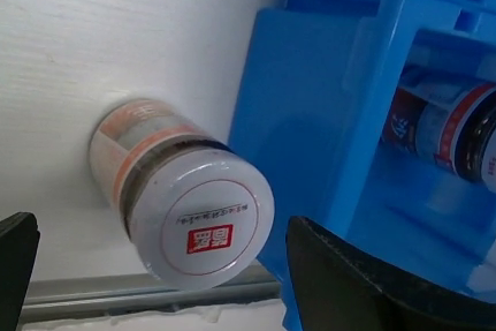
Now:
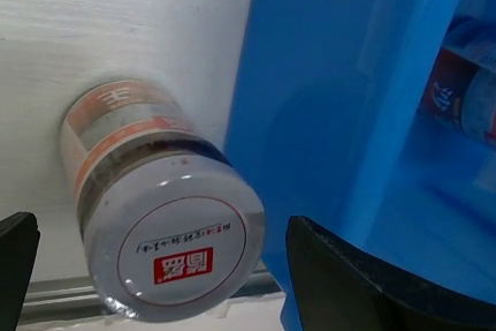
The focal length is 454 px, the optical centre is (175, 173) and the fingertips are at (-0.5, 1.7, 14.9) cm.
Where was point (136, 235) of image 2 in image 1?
[177, 209]
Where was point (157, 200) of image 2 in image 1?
[193, 181]
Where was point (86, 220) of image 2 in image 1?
[134, 200]
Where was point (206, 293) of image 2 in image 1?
[224, 266]
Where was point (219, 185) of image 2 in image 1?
[240, 171]
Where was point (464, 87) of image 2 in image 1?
[416, 118]
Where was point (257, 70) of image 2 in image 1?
[256, 97]
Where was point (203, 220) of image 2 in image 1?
[227, 200]
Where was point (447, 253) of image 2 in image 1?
[410, 255]
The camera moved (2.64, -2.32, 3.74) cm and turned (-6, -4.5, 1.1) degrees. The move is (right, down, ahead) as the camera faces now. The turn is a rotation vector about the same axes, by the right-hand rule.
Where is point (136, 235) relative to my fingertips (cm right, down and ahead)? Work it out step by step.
Same point in image 1: (177, 209)
Lens distortion: small
With the camera's turn undone = (177, 209) rotated by (6, 4.5, -1.1) degrees = (213, 161)
Parallax in x = 213 − 136 = 77 px
Pixels from centre = 213 − 175 = 38 px
Depth = (focal length × move right − pixels from centre × move ahead) ÷ parallax = (454 × 2.64 − 38 × 3.74) ÷ 77 = (1198.56 − 142.12) ÷ 77 = 1056.44 ÷ 77 = 13.7 cm
Right of the camera = (x − centre x) × depth ÷ focal length = (136 − 175) × 13.7 ÷ 454 = -1.2 cm
Down from the camera = (y − centre y) × depth ÷ focal length = (235 − 173) × 13.7 ÷ 454 = 1.9 cm
From the fingertips = (right, down, depth) − fingertips = (-1.2, 1.9, 13.7) − (-0.5, 1.7, 14.9) = (-0.7, 0.2, -1.2) cm
Would the fingertips close on that exact spot? yes
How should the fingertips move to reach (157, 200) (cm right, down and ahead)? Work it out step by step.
Same point in image 1: (193, 181)
Lens distortion: small
With the camera's turn undone = (193, 181) rotated by (6, 4.5, -1.1) degrees = (229, 133)
Parallax in x = 229 − 157 = 72 px
Pixels from centre = 229 − 175 = 54 px
Depth = (focal length × move right − pixels from centre × move ahead) ÷ parallax = (454 × 2.64 − 54 × 3.74) ÷ 72 = (1198.56 − 201.96) ÷ 72 = 996.6 ÷ 72 = 13.8 cm
Right of the camera = (x − centre x) × depth ÷ focal length = (157 − 175) × 13.8 ÷ 454 = -0.5 cm
Down from the camera = (y − centre y) × depth ÷ focal length = (200 − 173) × 13.8 ÷ 454 = 0.8 cm
From the fingertips = (right, down, depth) − fingertips = (-0.5, 0.8, 13.8) − (-0.5, 1.7, 14.9) = (0.0, -0.9, -1.1) cm
Would the fingertips close on that exact spot? maybe
